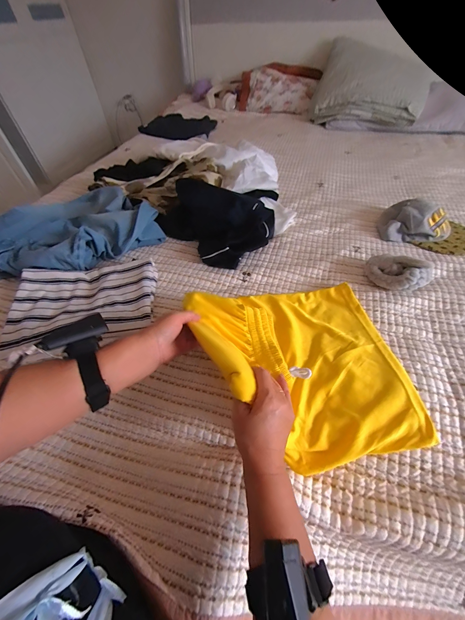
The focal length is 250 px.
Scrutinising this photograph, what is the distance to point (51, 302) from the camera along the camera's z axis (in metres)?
0.526

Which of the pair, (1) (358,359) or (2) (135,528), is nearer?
(2) (135,528)

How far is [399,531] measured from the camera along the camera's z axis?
0.321 metres

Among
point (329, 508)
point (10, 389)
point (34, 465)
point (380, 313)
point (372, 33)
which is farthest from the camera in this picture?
point (372, 33)

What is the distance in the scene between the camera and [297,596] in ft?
0.635

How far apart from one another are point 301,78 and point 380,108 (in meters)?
0.530

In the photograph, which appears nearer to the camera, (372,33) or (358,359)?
(358,359)

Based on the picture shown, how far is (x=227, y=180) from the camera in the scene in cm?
83.0

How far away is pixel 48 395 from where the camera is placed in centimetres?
27.8

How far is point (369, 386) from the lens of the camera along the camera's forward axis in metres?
0.409

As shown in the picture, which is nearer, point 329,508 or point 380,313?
point 329,508

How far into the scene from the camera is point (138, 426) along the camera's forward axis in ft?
1.456

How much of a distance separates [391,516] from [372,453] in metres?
0.074

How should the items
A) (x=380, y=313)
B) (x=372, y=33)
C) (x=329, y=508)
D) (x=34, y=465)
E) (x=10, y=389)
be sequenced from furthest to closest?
(x=372, y=33)
(x=380, y=313)
(x=34, y=465)
(x=329, y=508)
(x=10, y=389)

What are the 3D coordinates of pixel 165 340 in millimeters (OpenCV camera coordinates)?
(-102, 47, 374)

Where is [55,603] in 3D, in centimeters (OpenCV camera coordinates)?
(-13.2, 21.9, 18.3)

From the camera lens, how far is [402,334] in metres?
0.497

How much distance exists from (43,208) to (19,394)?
69.8cm

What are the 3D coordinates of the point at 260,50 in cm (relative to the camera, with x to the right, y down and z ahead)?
(19.0, -174.6, 165.3)

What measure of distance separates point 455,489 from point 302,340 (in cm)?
29.2

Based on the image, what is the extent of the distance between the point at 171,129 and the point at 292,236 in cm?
116.9

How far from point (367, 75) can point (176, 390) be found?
166.6 centimetres

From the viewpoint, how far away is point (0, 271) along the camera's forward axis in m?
0.611
